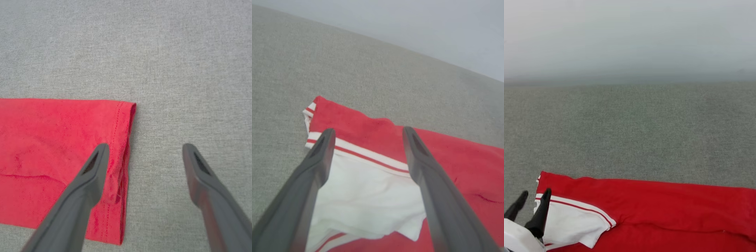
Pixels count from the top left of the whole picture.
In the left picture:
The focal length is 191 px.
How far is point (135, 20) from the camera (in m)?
0.26
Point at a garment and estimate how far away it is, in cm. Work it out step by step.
Location: (11, 151)
Endpoints: (4, 224), (16, 98)
Apparent size = sqrt((16 - 4)**2 + (224 - 98)**2) = 127 px
Physical size ~ 14.7 cm
Distance from the camera = focal length * physical size / apparent size = 191 * 14.7 / 127 = 22.1 cm
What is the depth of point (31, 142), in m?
0.21
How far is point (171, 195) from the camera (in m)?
0.18
